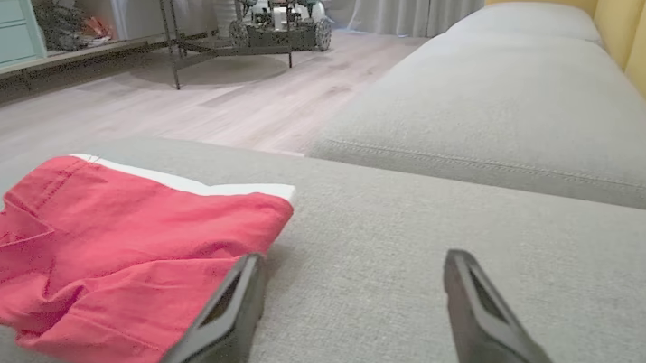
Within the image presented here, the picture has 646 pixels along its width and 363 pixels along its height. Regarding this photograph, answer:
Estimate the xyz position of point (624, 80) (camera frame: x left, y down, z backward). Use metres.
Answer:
(-0.646, -0.217, -0.937)

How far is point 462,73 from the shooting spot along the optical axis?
904 mm

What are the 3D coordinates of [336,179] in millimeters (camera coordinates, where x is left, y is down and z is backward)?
(-14, -2, -458)

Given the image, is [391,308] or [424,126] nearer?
[391,308]

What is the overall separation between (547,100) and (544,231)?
1.561 feet

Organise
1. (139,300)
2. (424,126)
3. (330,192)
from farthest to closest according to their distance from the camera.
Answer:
(424,126), (330,192), (139,300)

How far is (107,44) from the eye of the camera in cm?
248.1

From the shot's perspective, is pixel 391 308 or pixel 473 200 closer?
pixel 391 308

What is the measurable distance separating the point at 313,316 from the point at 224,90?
210.0 cm

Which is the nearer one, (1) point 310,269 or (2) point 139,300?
(2) point 139,300

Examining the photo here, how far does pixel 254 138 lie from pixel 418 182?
1.255 m

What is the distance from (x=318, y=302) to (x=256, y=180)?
0.204 m

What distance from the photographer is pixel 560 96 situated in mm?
763

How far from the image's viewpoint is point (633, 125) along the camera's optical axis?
2.207 ft

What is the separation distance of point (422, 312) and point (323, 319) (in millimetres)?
60

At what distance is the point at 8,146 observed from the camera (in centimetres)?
162.1

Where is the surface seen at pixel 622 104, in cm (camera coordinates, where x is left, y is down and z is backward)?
(-51.9, -13.5, -75.7)

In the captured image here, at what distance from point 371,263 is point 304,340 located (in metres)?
0.083

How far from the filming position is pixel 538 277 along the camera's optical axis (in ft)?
0.942

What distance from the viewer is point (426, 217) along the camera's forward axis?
37.1cm

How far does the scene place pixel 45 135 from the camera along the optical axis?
5.588 ft

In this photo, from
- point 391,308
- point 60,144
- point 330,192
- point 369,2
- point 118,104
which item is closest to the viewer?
point 391,308

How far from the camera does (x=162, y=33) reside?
2.770m
